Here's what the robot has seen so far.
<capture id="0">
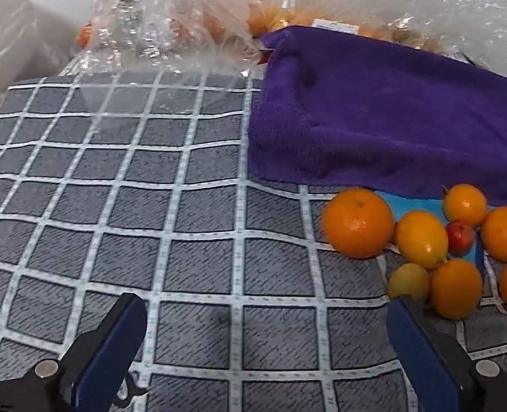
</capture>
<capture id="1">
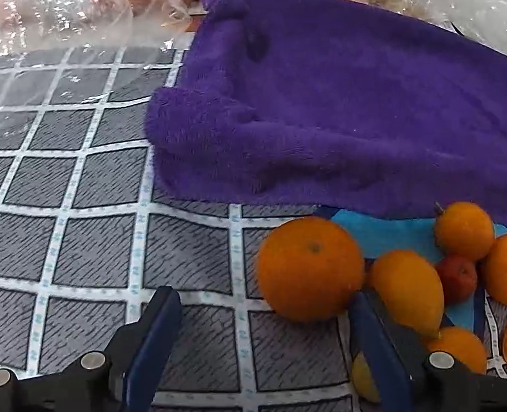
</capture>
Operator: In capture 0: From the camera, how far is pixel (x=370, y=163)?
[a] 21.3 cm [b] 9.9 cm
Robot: a
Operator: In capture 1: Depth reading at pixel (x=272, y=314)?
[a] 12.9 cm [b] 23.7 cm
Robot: a
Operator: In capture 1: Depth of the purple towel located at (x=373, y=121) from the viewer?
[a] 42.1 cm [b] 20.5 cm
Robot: b
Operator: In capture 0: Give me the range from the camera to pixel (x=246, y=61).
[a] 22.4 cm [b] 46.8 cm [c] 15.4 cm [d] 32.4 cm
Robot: d
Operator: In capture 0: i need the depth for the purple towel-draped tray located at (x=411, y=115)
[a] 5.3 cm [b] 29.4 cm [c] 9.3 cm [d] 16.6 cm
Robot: b
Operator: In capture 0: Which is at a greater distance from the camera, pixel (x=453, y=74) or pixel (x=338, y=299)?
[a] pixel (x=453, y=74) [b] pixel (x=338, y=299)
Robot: a
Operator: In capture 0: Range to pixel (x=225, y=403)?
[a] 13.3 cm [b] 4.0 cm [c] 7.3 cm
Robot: a
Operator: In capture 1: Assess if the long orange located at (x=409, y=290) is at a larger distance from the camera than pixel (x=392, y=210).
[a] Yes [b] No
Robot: b
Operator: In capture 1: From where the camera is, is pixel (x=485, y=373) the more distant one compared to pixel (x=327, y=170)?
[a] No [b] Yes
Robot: a
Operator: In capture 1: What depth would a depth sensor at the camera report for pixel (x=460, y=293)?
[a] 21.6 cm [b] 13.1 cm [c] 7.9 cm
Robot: b
